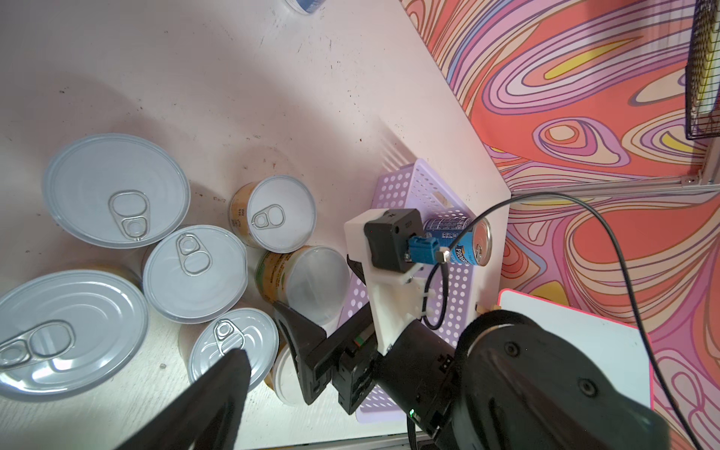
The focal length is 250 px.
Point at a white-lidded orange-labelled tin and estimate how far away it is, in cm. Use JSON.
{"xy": [273, 213], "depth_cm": 25.0}
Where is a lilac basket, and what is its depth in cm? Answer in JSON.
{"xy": [418, 192], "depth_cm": 46.5}
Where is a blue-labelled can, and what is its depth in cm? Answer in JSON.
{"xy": [471, 252], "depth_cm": 44.5}
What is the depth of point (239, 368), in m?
0.090
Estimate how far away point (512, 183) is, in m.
0.905
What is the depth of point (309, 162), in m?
0.345
